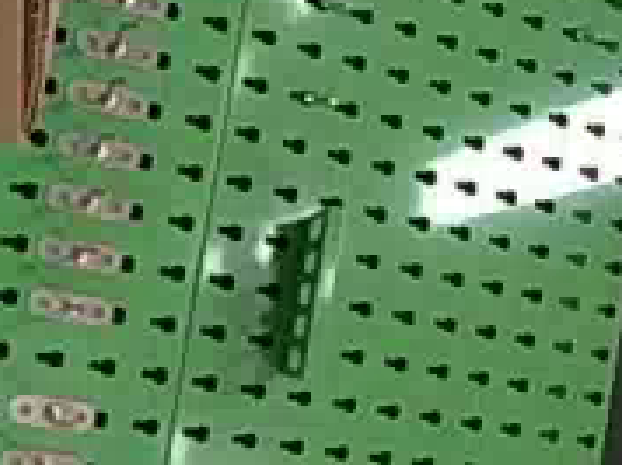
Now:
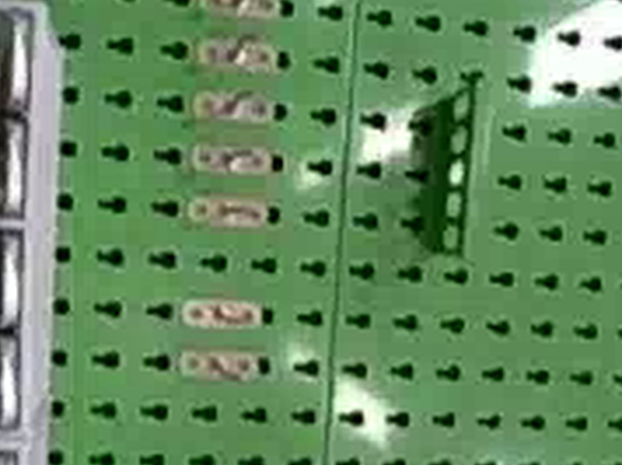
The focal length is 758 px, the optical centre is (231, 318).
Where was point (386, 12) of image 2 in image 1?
[253, 129]
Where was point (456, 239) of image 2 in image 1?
[300, 359]
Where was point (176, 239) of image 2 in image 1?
[12, 329]
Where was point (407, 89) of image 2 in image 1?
[267, 205]
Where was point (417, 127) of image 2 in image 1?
[274, 243]
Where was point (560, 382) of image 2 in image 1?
out of view
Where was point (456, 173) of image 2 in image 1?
[304, 293]
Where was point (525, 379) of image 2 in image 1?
out of view
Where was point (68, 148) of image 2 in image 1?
out of view
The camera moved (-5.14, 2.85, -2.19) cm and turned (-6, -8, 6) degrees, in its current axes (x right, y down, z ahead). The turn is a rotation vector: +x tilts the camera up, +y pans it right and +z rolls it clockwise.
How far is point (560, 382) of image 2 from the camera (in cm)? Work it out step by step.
In image 1: out of view, so can't triangulate
Estimated depth ≈ 78.8 cm
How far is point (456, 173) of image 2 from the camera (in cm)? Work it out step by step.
In image 1: (304, 293)
Lens distortion: small
Without the rotation = (304, 293) rotated by (6, 8, -6) degrees = (407, 198)
Disparity in x = 407 - 456 = -49 px
Pixels from centre = 407 - 231 = 176 px
Depth = (focal length · move right - pixels from centre · move ahead) / disparity = (758 · (-5.14) - 176 · (-2.19)) / (-49) = (-3896.12 - (-385.44)) / (-49) = -3510.68 / (-49) = 71.6 cm
